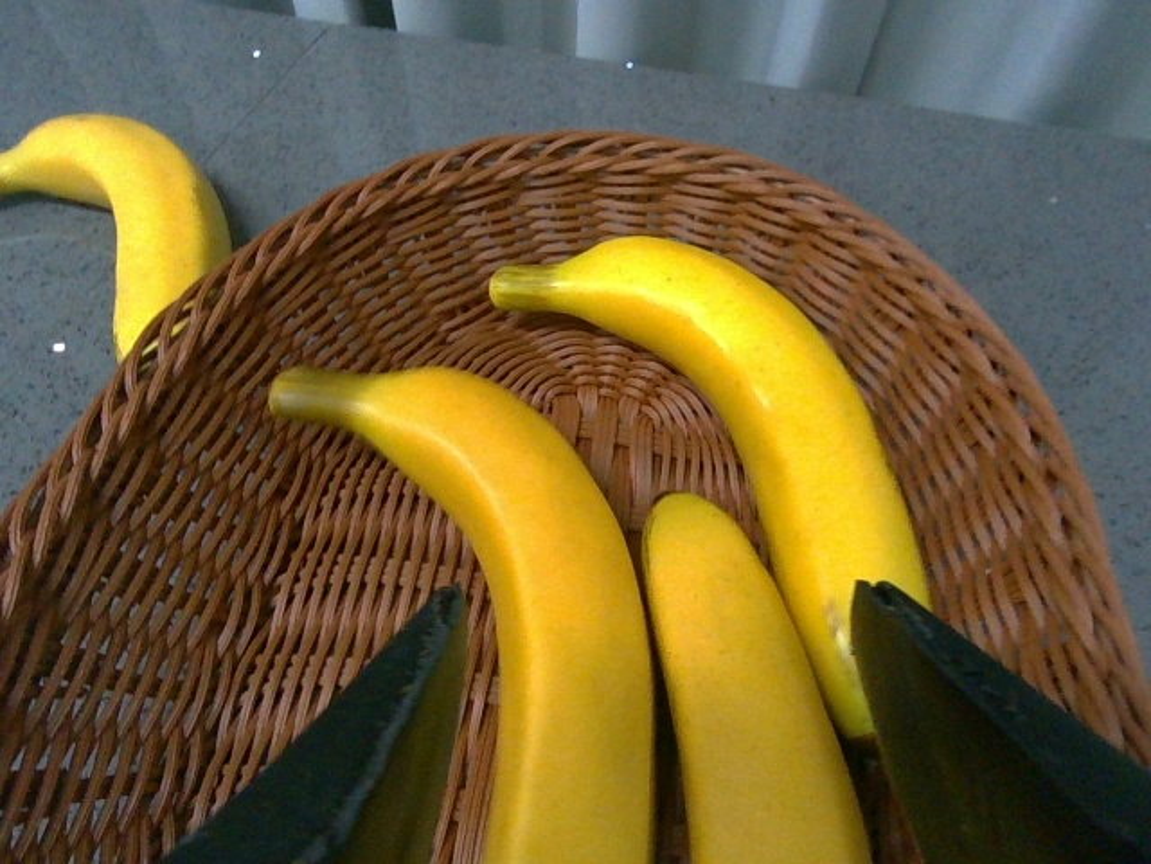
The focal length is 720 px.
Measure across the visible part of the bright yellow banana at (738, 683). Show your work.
True size ~ 3.5 cm
Edges: (669, 695), (809, 671)
Size in the image = sqrt((809 - 669)**2 + (695 - 671)**2) = 142 px
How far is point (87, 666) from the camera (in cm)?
16.8
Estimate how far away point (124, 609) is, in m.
0.18
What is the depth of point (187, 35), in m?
0.42
